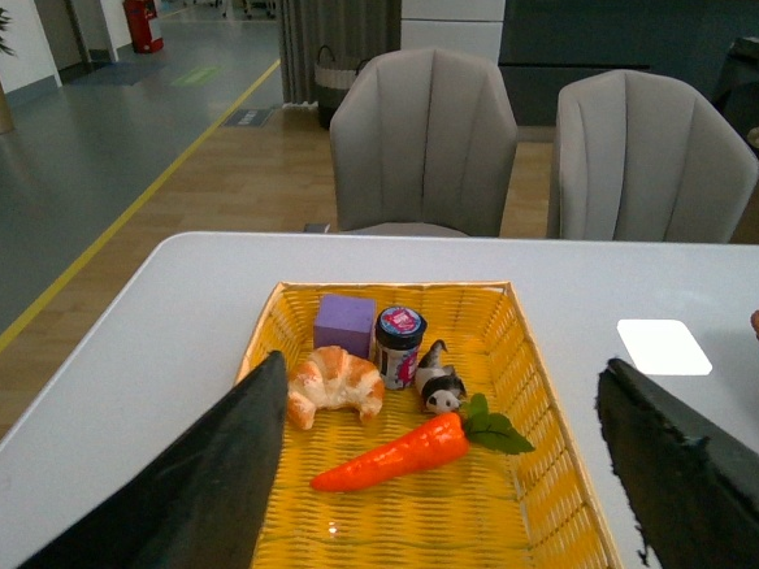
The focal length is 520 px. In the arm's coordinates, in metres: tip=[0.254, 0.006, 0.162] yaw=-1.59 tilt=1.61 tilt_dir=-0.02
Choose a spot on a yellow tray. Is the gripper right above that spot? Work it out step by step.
Yellow tray: at (549, 467)
Spot straight below the gripper: below the picture
Offset right in the picture ≈ 0.130 m
Offset up in the picture ≈ 0.217 m
Picture right, in the arm's axes = (cos(yaw), sin(yaw)) = (cos(-1.59), sin(-1.59)) = (-0.019, -1.000)
Picture up, in the arm's axes = (-sin(yaw), cos(yaw)) = (1.000, -0.019)
Move = offset right × picture right + offset up × picture up = 0.130 × (-0.019, -1.000) + 0.217 × (1.000, -0.019) = (0.215, -0.134) m
Goal = tip + move = (0.254, 0.006) + (0.215, -0.134) = (0.469, -0.128) m
Distance to move = √(0.215² + (-0.134)²) = 0.253 m
Lined up (within 0.02 m)? 0.253 ≥ 0.02, so no
